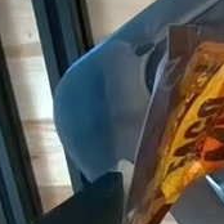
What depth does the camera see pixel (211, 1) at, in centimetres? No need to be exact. 20cm
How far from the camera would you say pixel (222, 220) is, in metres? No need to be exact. 0.23m
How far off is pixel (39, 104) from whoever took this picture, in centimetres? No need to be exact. 25cm
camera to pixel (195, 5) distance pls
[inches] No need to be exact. 8in
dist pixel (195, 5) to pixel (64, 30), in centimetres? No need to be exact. 7cm
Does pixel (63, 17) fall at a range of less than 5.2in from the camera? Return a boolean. False
